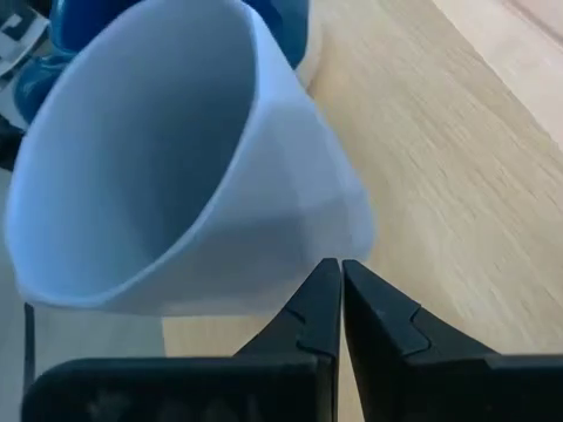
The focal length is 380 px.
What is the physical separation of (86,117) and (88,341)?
1.794 m

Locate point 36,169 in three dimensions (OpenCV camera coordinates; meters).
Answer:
(-0.066, -0.011, 0.109)

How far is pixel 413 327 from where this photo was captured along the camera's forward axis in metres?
0.066

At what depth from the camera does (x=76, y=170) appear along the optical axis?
0.117 metres

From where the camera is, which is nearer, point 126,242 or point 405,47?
point 126,242

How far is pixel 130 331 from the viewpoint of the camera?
1538mm

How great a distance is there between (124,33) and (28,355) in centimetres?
217.6

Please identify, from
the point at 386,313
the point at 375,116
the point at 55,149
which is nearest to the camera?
the point at 386,313

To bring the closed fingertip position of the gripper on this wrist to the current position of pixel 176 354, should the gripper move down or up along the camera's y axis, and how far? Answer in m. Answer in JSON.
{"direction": "down", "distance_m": 0.053}

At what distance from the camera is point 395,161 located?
0.164 meters

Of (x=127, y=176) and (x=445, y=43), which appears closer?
(x=127, y=176)

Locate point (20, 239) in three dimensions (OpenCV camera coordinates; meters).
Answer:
(-0.061, 0.007, 0.094)

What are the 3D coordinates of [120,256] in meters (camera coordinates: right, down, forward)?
(-0.047, 0.013, 0.115)

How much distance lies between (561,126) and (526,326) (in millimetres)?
220

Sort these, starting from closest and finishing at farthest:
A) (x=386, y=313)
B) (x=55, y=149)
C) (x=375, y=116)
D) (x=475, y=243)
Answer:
(x=386, y=313), (x=55, y=149), (x=475, y=243), (x=375, y=116)

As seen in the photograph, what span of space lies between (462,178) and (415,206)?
21 millimetres

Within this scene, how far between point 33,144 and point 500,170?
0.155 meters

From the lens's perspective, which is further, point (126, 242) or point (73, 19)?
point (73, 19)

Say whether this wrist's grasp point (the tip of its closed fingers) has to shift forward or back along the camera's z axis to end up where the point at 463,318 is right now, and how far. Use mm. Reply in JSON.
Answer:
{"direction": "forward", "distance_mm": 22}

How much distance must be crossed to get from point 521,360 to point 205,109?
12.0cm

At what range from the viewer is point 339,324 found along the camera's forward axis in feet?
0.228

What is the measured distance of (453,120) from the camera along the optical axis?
0.512 feet

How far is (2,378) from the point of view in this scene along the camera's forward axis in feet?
6.232

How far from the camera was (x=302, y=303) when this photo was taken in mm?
77

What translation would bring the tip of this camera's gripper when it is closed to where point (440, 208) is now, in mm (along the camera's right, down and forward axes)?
(44, -19, 39)

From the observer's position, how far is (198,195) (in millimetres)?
145

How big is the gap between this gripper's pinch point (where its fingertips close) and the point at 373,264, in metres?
0.050
